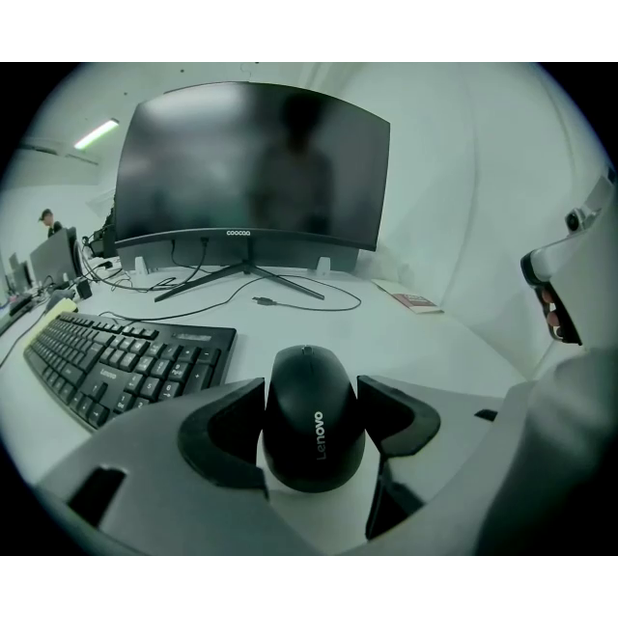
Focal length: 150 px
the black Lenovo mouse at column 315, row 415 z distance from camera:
8.3 cm
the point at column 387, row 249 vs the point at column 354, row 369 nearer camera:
the point at column 354, row 369
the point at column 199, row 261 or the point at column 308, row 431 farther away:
the point at column 199, row 261
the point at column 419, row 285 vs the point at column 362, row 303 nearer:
the point at column 362, row 303
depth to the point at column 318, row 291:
32.1 cm
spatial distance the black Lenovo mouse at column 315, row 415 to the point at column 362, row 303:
25.6 cm
